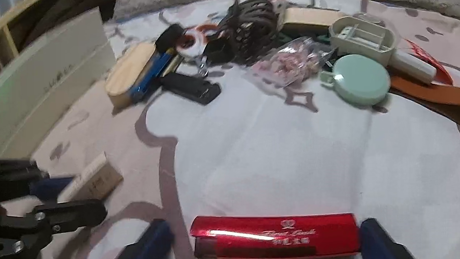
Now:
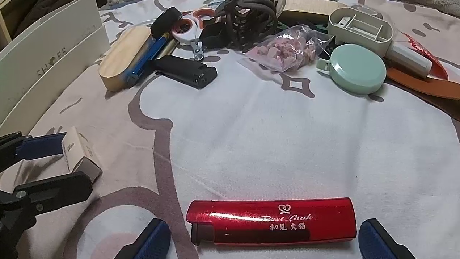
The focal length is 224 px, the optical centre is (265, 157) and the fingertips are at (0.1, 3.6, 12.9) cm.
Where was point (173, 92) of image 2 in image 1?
[179, 109]
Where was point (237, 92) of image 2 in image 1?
[240, 107]
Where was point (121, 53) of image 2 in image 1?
[126, 70]
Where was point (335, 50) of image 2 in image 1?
[338, 61]
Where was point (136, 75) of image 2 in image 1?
[142, 91]
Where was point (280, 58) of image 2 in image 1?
[283, 72]
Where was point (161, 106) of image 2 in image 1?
[166, 123]
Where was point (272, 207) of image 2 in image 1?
[276, 223]
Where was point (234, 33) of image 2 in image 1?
[237, 47]
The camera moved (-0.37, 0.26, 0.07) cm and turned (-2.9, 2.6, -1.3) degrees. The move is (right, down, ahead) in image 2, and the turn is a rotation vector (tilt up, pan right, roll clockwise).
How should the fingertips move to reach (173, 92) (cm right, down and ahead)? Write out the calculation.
Same point in image 1: (179, 109)
Lens distortion: too large to triangulate
Depth by eye ≈ 16.9 cm
Right of the camera ≈ -7.6 cm
Down from the camera ≈ -5.3 cm
Offset = (right, down, depth) - fingertips = (-7.6, -5.3, 16.9) - (0.1, 3.6, 12.9) = (-7.7, -8.9, 4.0) cm
Would the fingertips close on that exact spot? no
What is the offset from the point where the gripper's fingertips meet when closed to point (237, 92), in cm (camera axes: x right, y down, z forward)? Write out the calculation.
Same point in image 1: (240, 107)
Lens distortion: small
With the camera's turn undone = (240, 107) rotated by (2.9, -2.6, 1.3) degrees = (231, 94)
Parallax in x = 231 - 237 = -6 px, too small to triangulate
Depth by eye ≈ 16.2 cm
Right of the camera ≈ -2.1 cm
Down from the camera ≈ -4.9 cm
Offset = (right, down, depth) - fingertips = (-2.1, -4.9, 16.2) - (0.1, 3.6, 12.9) = (-2.2, -8.5, 3.3) cm
Would the fingertips close on that exact spot? no
